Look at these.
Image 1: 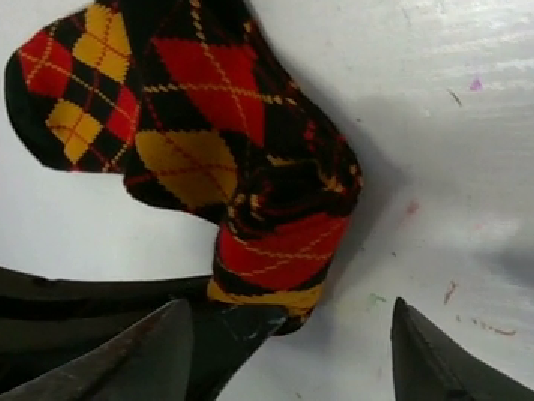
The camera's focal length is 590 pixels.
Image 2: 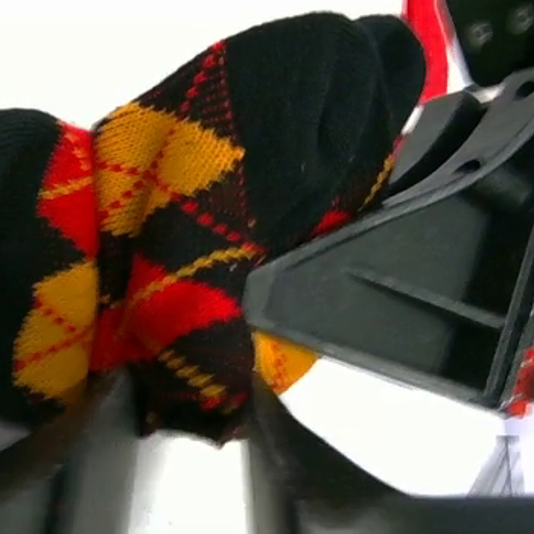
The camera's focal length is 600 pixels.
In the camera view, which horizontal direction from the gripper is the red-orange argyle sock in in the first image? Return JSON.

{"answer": "left"}

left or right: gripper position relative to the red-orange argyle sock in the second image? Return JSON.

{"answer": "right"}

